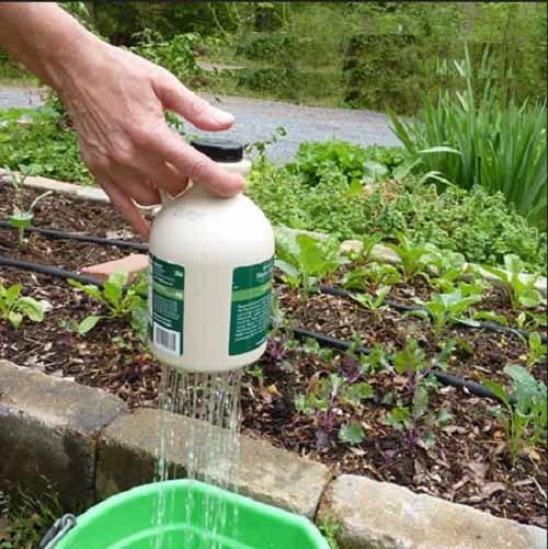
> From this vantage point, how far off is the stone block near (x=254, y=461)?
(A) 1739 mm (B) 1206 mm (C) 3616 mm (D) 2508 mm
(B) 1206 mm
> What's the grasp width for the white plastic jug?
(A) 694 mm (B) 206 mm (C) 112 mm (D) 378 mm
(C) 112 mm
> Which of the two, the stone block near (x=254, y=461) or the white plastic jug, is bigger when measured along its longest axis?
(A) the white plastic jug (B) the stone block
(B) the stone block
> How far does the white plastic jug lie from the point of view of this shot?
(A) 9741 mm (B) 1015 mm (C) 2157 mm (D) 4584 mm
(B) 1015 mm
